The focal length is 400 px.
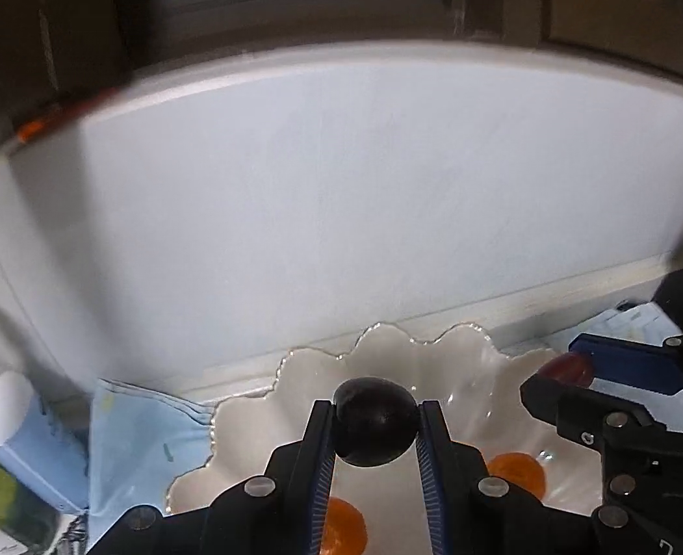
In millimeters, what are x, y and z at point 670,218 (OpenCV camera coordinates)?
(351, -74, 319)

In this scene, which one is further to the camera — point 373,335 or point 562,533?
point 373,335

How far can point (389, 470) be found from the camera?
24.7 cm

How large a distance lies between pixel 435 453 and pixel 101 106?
0.222 meters

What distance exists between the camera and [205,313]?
9.73 inches

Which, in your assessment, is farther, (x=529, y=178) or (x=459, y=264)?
(x=459, y=264)

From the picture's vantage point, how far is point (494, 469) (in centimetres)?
20.4

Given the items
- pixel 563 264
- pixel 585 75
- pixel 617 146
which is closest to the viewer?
pixel 585 75

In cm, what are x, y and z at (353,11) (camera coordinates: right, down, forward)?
(0.5, -22.7, 28.6)

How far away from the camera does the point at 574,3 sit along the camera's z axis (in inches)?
9.31

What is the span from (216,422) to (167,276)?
3.60 inches

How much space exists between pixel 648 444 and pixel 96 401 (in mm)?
312

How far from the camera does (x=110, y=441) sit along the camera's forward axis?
23.6 cm

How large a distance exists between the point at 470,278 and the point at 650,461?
0.223 meters

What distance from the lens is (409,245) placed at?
26.0cm

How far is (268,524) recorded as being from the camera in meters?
0.068

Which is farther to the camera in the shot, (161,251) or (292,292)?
(292,292)

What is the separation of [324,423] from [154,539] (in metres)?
0.056

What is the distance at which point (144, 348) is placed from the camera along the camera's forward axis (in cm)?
24.8

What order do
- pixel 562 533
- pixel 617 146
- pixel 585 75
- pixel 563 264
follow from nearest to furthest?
1. pixel 562 533
2. pixel 585 75
3. pixel 617 146
4. pixel 563 264

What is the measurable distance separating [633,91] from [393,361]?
0.935ft

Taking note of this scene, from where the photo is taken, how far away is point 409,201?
0.787 ft

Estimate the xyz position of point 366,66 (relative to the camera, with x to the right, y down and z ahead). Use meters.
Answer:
(0.011, -0.111, 0.188)
